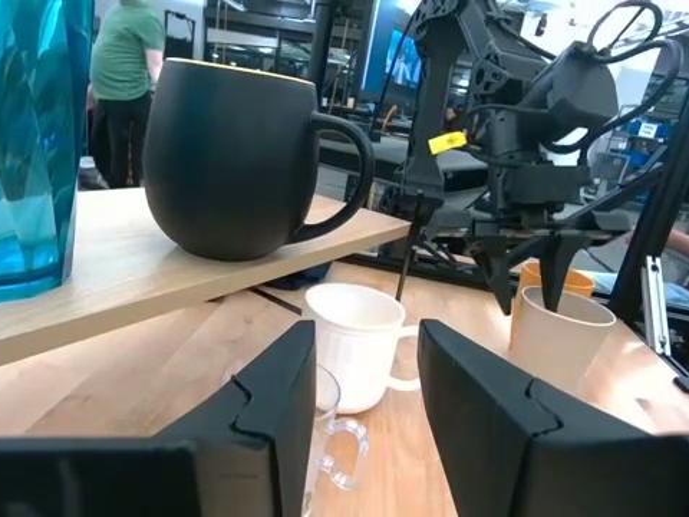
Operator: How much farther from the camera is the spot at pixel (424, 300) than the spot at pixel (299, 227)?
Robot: Close to 40.2 centimeters.
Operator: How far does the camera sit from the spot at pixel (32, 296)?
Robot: Somewhere near 19.8 centimeters.
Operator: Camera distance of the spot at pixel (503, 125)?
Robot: The depth is 44.3 centimeters.
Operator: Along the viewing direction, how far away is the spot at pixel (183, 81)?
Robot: 23.0 centimeters, roughly.
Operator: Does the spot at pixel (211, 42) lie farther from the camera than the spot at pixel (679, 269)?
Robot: yes
